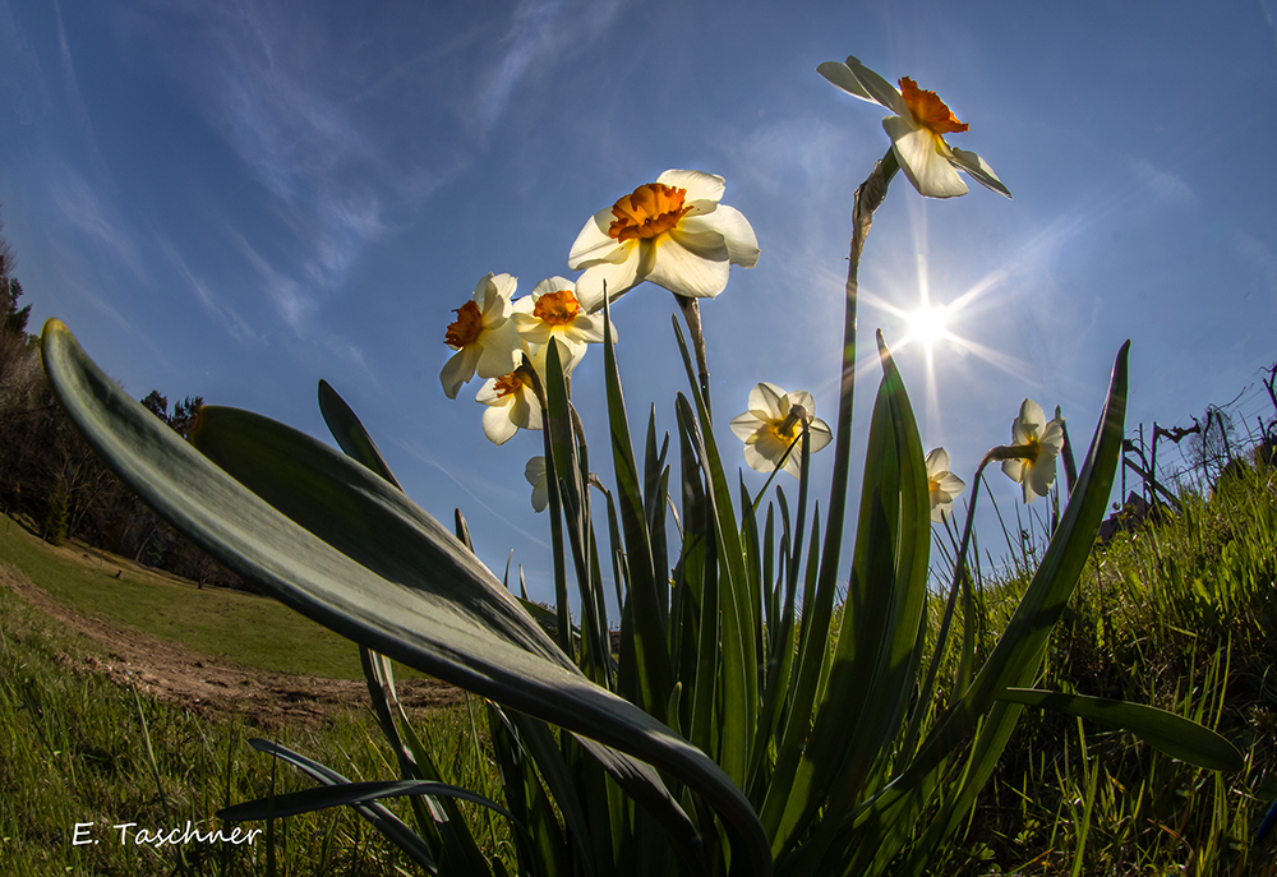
- Along the viewing direction, how far away is the backlit petal at column 922, row 160?
(A) 135 millimeters
(B) 222 millimeters
- (B)
- Along the viewing direction, how far away is the yellow flower center at column 648, row 212?
(A) 60 millimeters
(B) 574 millimeters
(C) 270 millimeters
(D) 127 millimeters
- (C)
- Along the viewing direction, how far away is the white daffodil petal at column 686, row 271?
(A) 509 millimeters
(B) 259 millimeters
- (B)
- What's your best estimate of how long the yellow flower center at column 648, row 212 is?
(A) 54 millimeters
(B) 31 millimeters
- (B)
- What is the longest measurement of the white daffodil petal at column 686, row 271?
(A) 22 millimeters
(B) 15 millimeters
(C) 32 millimeters
- (C)
